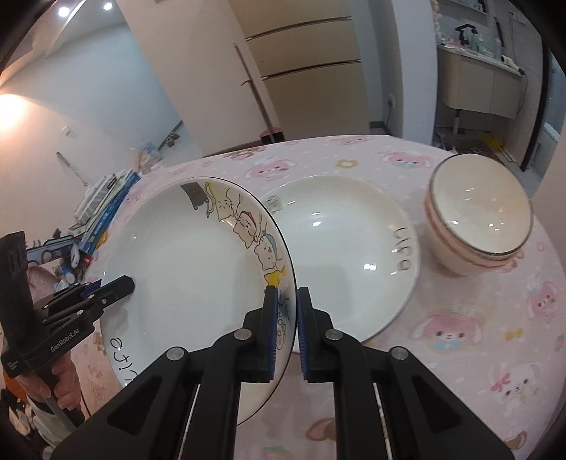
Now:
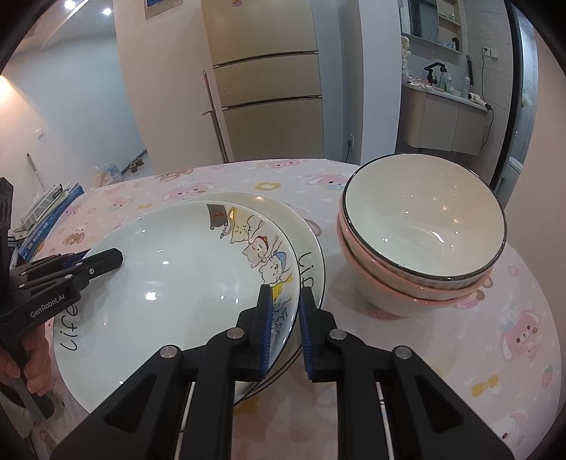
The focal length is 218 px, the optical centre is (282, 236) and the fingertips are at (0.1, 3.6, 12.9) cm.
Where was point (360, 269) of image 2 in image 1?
[438, 238]
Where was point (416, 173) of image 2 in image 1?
[472, 169]
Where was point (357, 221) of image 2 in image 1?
[439, 207]
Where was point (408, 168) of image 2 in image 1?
[468, 166]
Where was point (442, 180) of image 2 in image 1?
[489, 176]
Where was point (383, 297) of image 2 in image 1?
[451, 261]
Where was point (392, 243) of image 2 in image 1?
[456, 221]
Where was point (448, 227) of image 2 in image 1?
[493, 211]
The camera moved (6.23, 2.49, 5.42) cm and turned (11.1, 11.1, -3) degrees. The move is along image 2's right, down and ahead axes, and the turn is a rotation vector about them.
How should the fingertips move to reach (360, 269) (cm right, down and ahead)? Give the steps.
In image 1: (438, 238)
Lens distortion: too large to triangulate
Depth by eye ≈ 11.7 cm
Right of the camera ≈ 4.5 cm
Down from the camera ≈ 1.8 cm
Offset = (right, down, depth) - fingertips = (4.5, 1.8, 11.7) - (0.1, 3.6, 12.9) = (4.4, -1.8, -1.2) cm
Would the fingertips close on that exact spot? no
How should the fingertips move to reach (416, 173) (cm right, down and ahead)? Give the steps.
In image 1: (472, 169)
Lens distortion: too large to triangulate
Depth by eye ≈ 14.4 cm
Right of the camera ≈ 10.7 cm
Down from the camera ≈ -5.0 cm
Offset = (right, down, depth) - fingertips = (10.7, -5.0, 14.4) - (0.1, 3.6, 12.9) = (10.6, -8.6, 1.5) cm
Would the fingertips close on that exact spot? no
